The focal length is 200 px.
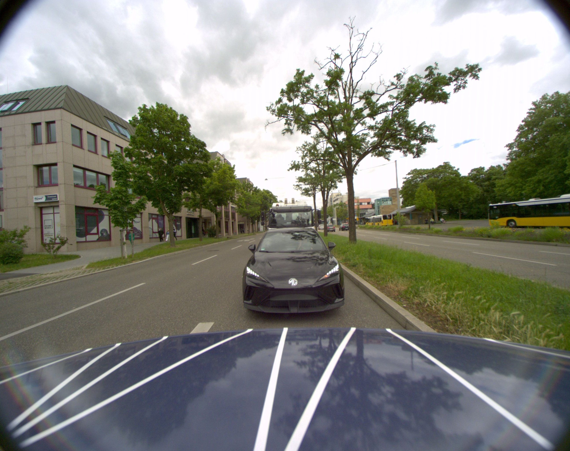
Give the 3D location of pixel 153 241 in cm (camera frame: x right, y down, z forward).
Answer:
(-1626, 162, 2448)

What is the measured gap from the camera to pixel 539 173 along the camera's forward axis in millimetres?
22719

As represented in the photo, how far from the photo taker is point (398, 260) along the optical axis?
20.8ft

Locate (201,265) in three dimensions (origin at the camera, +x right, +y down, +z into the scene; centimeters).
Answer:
(-400, 175, 940)

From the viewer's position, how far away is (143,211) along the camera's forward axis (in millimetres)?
12063

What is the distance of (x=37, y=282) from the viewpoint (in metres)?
7.38

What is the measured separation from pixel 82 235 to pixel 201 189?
10165 mm

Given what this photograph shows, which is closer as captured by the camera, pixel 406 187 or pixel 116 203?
pixel 116 203

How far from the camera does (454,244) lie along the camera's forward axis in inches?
530

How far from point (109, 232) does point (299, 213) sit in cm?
1999

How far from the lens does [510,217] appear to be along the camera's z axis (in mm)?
22130

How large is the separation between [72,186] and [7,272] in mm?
9096

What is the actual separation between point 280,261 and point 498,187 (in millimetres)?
35395

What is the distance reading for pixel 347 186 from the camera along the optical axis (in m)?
12.0

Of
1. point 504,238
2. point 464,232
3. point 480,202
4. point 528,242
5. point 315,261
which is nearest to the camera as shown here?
point 315,261

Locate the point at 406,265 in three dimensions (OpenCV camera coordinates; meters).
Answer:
(3.73, 1.16, 6.19)

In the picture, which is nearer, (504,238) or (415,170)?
(504,238)

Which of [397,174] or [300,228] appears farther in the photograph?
[397,174]

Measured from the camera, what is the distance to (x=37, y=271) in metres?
9.84

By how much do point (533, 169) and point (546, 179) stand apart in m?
1.64

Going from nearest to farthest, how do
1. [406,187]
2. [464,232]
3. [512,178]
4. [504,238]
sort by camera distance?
[504,238] → [464,232] → [512,178] → [406,187]

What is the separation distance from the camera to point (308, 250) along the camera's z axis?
5204 mm

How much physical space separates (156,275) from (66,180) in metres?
15.2
